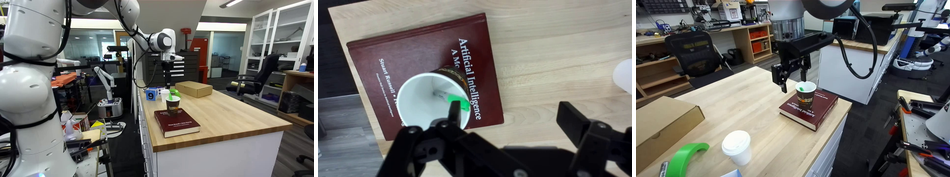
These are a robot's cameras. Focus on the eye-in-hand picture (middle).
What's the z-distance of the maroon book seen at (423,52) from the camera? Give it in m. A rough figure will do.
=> Approx. 0.30 m.
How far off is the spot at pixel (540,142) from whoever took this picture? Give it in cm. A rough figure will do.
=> Approx. 39 cm.
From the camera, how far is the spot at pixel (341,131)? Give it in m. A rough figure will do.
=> Approx. 1.46 m.
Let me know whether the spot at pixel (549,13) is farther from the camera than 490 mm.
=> No.
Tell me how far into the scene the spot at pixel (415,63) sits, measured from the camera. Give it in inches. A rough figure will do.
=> Approx. 12 in.
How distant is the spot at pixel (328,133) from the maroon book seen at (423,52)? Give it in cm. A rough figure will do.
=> Approx. 167 cm.
